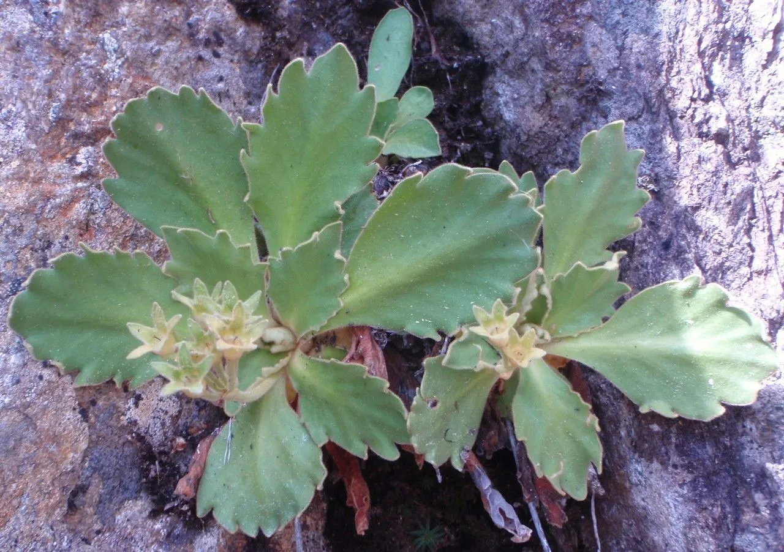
Is it the flower cluster seen at (212, 344) or the leaf rosette seen at (371, 276) that's farther from the camera?
the leaf rosette
Is it the bare twig seen at (533, 503) or point (242, 27) that's farther from the camera?
point (242, 27)
Is it the dried brown leaf seen at (353, 485) or point (487, 112) that's farther from the camera?
point (487, 112)
Is it point (682, 60) or point (322, 11) that's farther from the camera?
point (322, 11)
What distance is the green leaf seen at (677, 352) from the camera at? A rough figure will do. Spell it out.
seventeen centimetres
distance the dried brown leaf seen at (353, 485) and the green leaf seen at (677, 352)
A rough figure will do. Spell it out.
eight centimetres
What's the 3D distance the bare twig seen at (533, 503) to the flower cluster seen at (212, 344)? A rough figure will do. Spell it out.
eight centimetres
